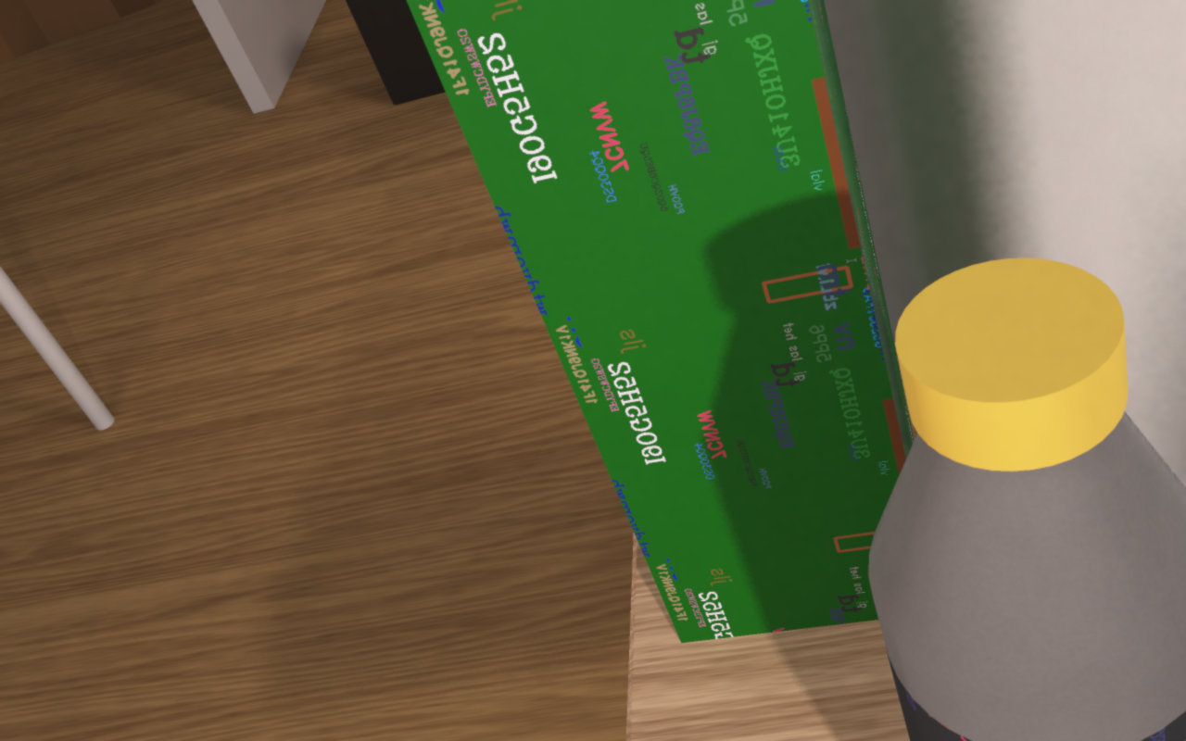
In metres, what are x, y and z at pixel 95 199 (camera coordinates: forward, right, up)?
(2.452, -0.959, 0.330)

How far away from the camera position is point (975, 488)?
18.0cm

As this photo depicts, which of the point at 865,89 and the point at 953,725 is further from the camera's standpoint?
the point at 865,89

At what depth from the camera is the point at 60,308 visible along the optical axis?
7.079ft

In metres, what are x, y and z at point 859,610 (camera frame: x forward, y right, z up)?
(0.338, 0.071, -0.064)

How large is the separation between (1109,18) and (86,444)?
5.924 feet

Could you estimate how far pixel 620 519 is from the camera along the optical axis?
1.387 meters

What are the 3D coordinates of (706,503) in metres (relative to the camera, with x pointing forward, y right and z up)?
(0.316, 0.028, -0.033)

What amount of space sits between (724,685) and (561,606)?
3.264 feet

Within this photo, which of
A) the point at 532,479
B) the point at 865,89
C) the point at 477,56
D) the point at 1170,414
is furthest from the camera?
the point at 532,479

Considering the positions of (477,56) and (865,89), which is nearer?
(477,56)

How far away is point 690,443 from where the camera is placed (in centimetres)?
30.2

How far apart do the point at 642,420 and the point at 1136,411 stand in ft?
0.356

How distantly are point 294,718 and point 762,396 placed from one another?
1.140 meters

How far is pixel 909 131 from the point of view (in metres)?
0.313

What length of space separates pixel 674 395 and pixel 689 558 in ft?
0.188

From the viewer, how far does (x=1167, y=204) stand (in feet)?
0.751

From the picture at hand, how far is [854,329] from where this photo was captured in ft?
0.902

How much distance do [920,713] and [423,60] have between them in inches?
86.47

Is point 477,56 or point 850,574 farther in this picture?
point 850,574

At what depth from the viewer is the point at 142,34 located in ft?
10.182

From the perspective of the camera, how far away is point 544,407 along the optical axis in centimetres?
157.0

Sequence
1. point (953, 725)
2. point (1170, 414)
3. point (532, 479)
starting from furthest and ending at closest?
point (532, 479), point (1170, 414), point (953, 725)
